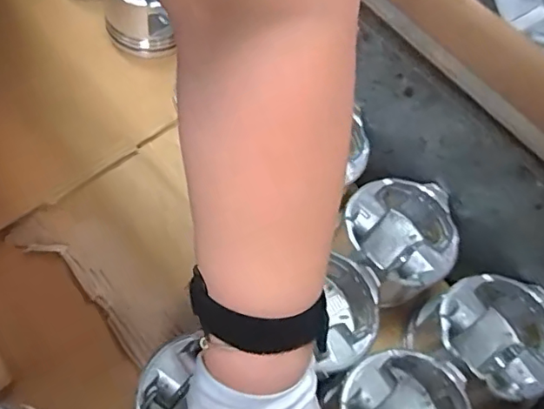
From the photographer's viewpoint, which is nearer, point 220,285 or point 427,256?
point 220,285

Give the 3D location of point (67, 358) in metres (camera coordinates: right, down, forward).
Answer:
(-0.182, 0.136, 0.459)

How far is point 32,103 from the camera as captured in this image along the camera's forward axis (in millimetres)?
584

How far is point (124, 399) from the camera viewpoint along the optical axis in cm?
45.2

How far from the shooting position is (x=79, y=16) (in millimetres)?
634

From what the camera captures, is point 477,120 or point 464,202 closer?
point 477,120

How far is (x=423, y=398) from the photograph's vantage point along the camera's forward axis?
0.477m

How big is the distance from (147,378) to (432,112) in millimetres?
307

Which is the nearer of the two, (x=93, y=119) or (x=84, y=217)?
(x=84, y=217)

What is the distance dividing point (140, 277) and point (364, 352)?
0.208 m

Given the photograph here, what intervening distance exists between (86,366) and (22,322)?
0.073m

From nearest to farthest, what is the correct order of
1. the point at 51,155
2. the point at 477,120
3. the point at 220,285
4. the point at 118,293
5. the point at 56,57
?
the point at 220,285, the point at 477,120, the point at 118,293, the point at 51,155, the point at 56,57

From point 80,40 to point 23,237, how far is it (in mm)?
263

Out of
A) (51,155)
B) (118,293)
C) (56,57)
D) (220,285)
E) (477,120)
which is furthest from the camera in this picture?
(56,57)

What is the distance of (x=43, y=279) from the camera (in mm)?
484

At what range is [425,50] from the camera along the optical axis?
0.444 meters

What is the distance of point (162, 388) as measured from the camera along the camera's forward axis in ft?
1.303

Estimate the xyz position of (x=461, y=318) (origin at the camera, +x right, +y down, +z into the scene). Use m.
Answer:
(0.158, 0.097, 0.487)

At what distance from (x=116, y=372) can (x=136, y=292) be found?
72mm

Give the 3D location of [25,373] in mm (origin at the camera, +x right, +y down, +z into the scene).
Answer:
(-214, 147, 444)

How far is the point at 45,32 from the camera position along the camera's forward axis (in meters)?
0.625

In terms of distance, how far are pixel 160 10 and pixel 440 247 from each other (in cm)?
36.4

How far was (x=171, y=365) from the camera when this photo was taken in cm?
40.0
